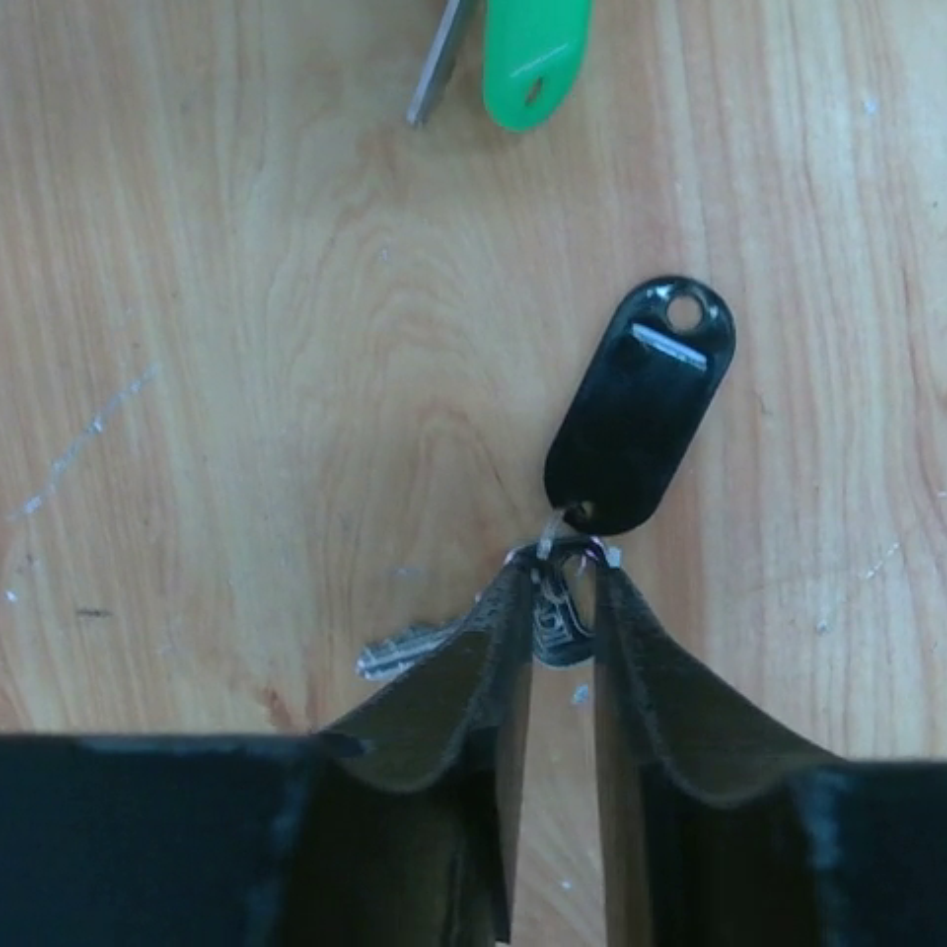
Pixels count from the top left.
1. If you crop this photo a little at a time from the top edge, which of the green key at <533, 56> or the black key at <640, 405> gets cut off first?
the green key
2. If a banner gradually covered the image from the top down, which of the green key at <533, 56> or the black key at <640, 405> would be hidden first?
the green key
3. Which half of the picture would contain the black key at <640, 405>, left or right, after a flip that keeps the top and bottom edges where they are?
left
